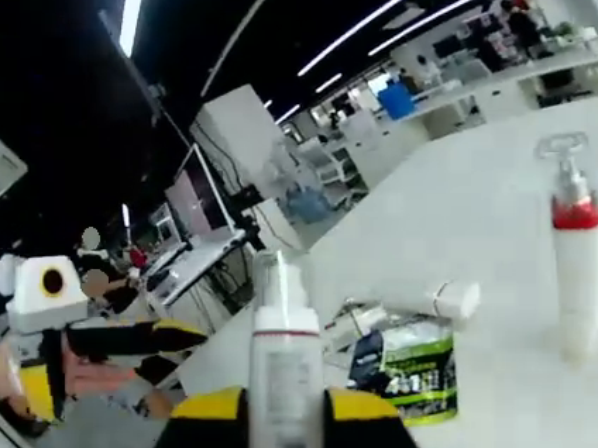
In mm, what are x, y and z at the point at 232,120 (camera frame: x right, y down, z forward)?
(-1091, -1750, 4637)

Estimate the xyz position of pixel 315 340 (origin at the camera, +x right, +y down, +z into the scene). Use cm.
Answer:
(0.7, 4.5, 10.8)

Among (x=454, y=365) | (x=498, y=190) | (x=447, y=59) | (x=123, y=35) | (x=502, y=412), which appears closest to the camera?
(x=502, y=412)

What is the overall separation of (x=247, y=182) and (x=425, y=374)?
4750 millimetres

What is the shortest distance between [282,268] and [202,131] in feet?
17.53

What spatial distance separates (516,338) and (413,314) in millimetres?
133

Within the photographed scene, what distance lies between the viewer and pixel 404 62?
4.90 metres

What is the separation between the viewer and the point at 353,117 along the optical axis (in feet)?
9.86

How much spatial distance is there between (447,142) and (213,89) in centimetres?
459.8

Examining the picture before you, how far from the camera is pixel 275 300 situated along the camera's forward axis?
0.12 m

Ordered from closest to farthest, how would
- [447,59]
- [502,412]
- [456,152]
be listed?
[502,412] → [456,152] → [447,59]

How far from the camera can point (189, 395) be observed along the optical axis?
0.41 m

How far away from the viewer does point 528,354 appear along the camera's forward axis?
0.17 metres

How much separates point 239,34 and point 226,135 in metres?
1.78

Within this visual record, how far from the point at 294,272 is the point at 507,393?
200mm

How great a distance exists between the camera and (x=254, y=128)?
478.6cm

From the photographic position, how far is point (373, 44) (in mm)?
4895

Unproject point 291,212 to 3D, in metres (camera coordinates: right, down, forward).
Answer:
(-0.110, -0.172, 4.206)

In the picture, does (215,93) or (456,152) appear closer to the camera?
(456,152)

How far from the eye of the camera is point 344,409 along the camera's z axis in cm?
8.5

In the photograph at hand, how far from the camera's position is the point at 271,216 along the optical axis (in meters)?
2.25

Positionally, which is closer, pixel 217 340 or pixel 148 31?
pixel 217 340

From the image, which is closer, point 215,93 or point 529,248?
point 529,248
